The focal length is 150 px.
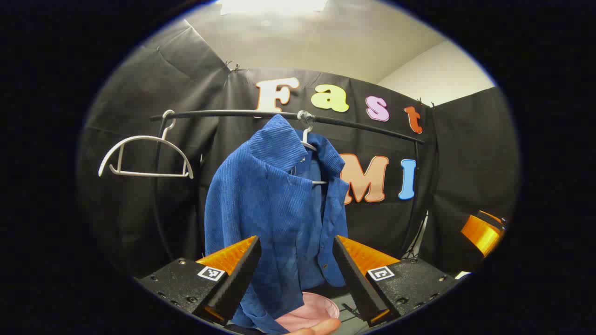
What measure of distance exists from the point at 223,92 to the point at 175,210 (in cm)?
80.1

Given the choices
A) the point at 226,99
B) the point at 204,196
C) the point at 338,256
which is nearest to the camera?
the point at 338,256

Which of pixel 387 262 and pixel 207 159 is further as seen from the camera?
pixel 207 159

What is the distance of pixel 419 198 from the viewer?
2.097 feet

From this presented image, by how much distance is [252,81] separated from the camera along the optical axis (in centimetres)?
76.5

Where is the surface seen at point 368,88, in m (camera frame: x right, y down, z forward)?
(0.496, -0.637, 0.798)

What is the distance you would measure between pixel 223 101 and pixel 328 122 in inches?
28.72

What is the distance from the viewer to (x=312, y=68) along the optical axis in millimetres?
1612

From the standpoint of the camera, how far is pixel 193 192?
24.35 inches

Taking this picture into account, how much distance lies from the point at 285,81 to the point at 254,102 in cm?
23.9

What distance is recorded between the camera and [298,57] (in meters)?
1.414

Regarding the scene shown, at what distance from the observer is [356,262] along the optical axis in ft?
0.278

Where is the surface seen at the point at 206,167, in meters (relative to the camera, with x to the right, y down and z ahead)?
(-0.469, -0.014, 0.676)

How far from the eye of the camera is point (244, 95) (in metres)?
0.754

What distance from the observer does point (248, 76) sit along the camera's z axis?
0.769 meters

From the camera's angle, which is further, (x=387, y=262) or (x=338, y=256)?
(x=338, y=256)

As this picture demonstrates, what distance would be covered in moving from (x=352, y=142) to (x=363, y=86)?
519 mm

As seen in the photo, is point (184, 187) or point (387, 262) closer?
point (387, 262)

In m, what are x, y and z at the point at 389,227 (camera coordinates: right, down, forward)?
(0.551, 0.392, 0.697)

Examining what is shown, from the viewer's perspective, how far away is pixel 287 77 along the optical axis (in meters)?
0.775

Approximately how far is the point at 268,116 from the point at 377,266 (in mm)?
350

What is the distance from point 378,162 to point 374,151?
6.8 centimetres

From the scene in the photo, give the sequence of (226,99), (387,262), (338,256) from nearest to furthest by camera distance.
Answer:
(387,262)
(338,256)
(226,99)
